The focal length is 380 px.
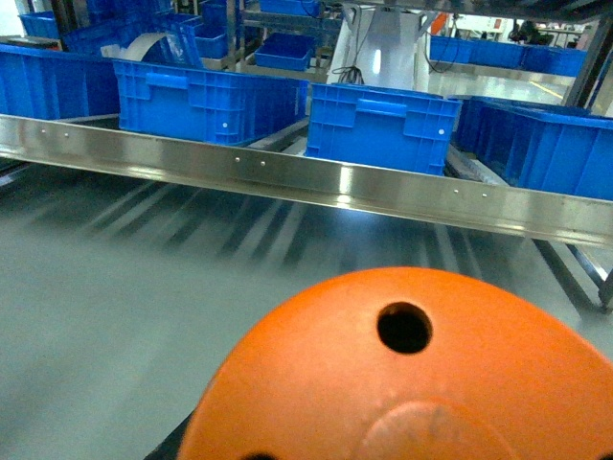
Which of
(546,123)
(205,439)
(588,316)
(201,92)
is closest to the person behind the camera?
(205,439)

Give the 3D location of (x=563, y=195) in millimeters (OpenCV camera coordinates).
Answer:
(522, -88, 779)

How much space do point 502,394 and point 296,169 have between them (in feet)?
2.55

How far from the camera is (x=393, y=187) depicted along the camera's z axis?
0.81 meters

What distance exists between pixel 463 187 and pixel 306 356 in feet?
2.62

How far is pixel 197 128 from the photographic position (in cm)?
91.4

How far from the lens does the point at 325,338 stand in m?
0.07

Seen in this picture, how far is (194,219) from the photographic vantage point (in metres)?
1.31

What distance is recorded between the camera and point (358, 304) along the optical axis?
7.9 centimetres

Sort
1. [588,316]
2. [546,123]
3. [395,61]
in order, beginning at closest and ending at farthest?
1. [546,123]
2. [588,316]
3. [395,61]

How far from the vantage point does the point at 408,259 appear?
1.20 m

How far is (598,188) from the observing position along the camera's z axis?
0.79 metres

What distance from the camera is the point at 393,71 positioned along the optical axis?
1.80 m

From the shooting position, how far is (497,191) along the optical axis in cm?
78.8

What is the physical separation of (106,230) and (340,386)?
131.2 centimetres

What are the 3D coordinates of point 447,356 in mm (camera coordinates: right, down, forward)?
(25, 22, 70)

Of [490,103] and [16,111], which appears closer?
[16,111]

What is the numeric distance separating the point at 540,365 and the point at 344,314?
0.121 ft

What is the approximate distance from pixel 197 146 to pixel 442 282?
32.53 inches

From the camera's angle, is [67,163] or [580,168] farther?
[67,163]

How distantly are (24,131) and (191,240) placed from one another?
0.49 meters

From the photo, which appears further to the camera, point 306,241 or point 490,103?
point 306,241

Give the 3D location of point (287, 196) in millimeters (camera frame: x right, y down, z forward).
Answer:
(-50, -90, 839)
